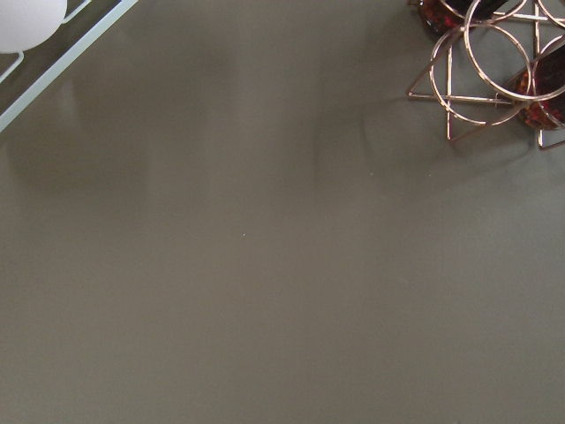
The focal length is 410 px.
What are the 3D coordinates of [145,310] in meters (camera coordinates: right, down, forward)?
(-0.118, 0.083, 0.353)

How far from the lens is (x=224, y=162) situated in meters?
0.373

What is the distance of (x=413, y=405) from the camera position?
1.178 ft

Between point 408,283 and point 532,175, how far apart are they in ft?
0.534

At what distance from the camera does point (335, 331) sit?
0.362m

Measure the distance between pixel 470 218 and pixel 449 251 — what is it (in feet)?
0.122

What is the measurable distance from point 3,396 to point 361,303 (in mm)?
311

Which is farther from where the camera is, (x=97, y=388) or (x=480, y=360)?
(x=480, y=360)

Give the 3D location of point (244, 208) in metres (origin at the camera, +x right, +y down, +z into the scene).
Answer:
(-0.034, -0.006, 0.369)

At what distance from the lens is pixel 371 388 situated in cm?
35.8

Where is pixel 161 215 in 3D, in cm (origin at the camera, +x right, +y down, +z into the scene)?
(-10.7, 0.1, 36.3)

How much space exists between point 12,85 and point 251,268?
0.268 meters

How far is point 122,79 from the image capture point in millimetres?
377

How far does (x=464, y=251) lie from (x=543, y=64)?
175 millimetres

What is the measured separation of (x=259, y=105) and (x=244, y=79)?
28mm

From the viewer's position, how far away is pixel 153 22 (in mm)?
386

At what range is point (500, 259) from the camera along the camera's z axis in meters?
0.381

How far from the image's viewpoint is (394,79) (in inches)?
15.56

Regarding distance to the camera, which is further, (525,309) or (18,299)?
(525,309)

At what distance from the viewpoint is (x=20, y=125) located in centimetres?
36.5

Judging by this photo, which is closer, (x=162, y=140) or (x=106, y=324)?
(x=106, y=324)
